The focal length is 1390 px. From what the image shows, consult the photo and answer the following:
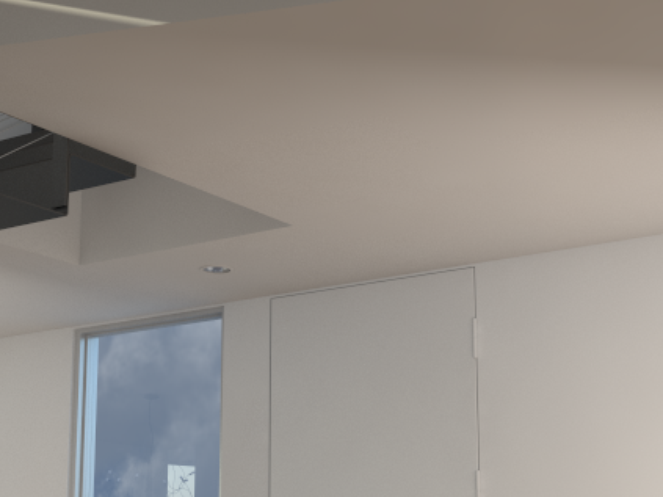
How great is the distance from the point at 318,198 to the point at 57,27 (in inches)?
50.1

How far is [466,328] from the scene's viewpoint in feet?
15.9

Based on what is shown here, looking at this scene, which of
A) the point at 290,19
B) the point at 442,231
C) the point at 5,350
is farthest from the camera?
the point at 5,350

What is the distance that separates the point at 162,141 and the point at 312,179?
1.62ft

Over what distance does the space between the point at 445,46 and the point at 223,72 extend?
519 millimetres

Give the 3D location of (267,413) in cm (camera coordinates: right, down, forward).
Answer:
(-24, 62, 525)

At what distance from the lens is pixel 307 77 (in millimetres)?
3224

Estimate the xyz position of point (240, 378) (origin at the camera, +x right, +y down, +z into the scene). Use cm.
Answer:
(-35, 50, 536)

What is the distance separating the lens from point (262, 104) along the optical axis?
133 inches

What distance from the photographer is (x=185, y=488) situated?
5487mm

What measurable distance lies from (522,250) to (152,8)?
6.81 ft

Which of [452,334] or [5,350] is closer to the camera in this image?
[452,334]

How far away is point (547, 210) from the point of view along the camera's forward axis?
425 centimetres

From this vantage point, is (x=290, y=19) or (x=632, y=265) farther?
(x=632, y=265)

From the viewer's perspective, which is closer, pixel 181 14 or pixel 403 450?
pixel 181 14

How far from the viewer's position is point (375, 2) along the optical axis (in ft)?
9.29

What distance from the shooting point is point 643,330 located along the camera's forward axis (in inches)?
176

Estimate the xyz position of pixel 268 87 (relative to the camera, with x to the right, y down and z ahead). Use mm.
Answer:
(-144, -375, 3283)

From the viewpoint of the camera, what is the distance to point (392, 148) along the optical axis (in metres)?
3.69

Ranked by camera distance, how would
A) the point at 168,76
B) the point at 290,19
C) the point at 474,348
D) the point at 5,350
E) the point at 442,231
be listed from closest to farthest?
the point at 290,19, the point at 168,76, the point at 442,231, the point at 474,348, the point at 5,350

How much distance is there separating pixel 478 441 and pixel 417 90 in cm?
179

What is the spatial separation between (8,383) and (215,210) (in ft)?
6.25

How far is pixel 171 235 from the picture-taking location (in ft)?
15.4
